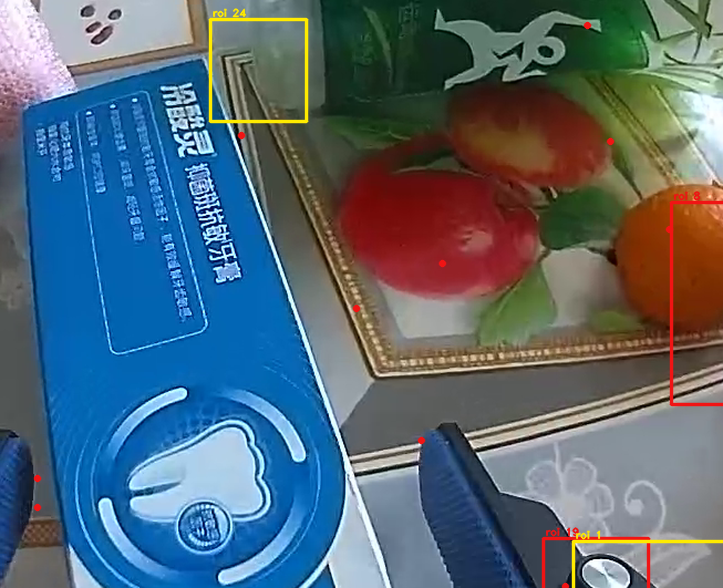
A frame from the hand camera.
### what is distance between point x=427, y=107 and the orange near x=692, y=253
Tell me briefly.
Looks like 87 millimeters.

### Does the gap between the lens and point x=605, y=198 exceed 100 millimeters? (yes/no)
Yes.

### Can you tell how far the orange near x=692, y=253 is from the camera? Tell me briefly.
Somewhere near 146 millimeters.

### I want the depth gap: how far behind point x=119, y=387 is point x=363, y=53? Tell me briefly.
Looks like 43 millimeters.

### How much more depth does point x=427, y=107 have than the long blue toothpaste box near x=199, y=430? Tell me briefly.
That's about 88 millimeters.

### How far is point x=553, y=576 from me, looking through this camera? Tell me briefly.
Approximately 82 millimeters.

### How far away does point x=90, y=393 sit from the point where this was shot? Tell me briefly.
The depth is 106 millimeters.

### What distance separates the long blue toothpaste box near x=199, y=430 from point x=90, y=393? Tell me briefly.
Looks like 20 millimeters.

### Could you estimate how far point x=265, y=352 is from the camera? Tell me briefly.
Estimated at 111 millimeters.

